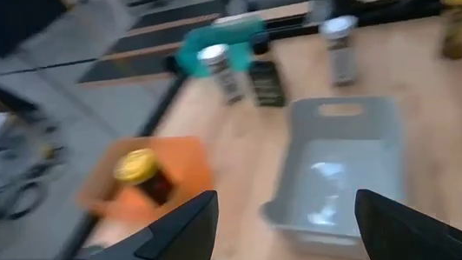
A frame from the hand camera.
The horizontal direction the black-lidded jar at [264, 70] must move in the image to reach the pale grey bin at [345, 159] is right.
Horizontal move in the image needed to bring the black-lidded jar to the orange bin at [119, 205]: left.
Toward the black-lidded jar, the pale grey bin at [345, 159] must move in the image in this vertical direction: up.
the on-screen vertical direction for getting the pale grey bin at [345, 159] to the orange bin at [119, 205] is down
